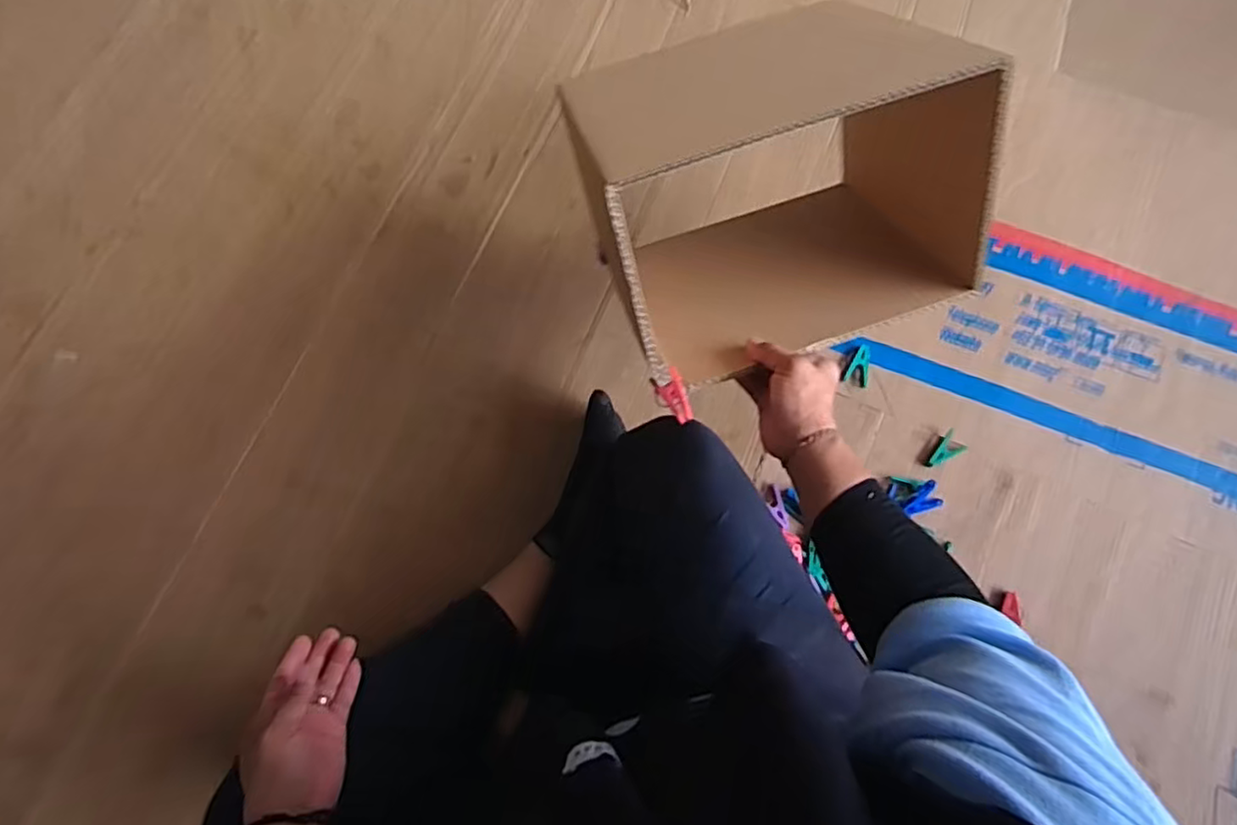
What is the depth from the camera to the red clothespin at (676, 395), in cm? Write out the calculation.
Edge pixels: (668, 367), (692, 419)
Real size parallel to the image plane: about 4.8 cm
Size in pixels = sqrt((692 - 668)^2 + (419 - 367)^2) = 57 px
Focal length: about 670 px
Distance from the camera = focal length * real size / size in pixels = 670 * 4.8 / 57 = 56.4 cm
